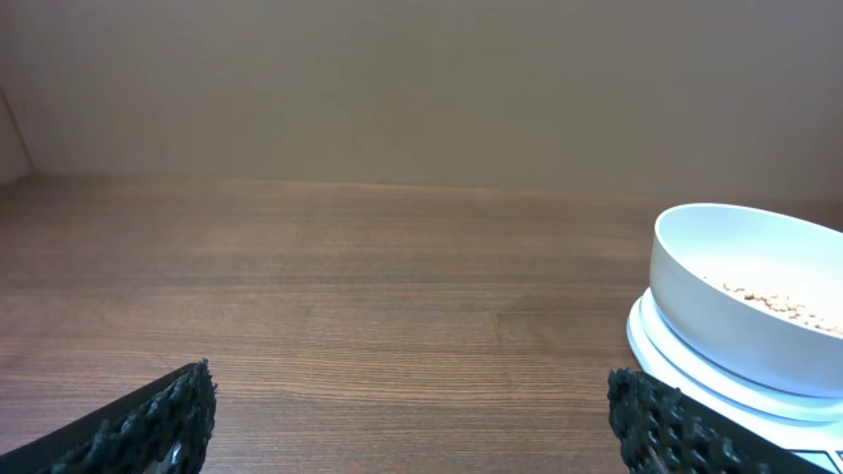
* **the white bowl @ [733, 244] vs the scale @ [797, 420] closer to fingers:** the scale
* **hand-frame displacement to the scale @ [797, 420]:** right: 23.3 cm, then down: 14.5 cm, then forward: 11.6 cm
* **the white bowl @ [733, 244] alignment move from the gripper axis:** right: 26.2 cm, then down: 9.0 cm
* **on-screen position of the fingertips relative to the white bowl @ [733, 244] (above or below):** below
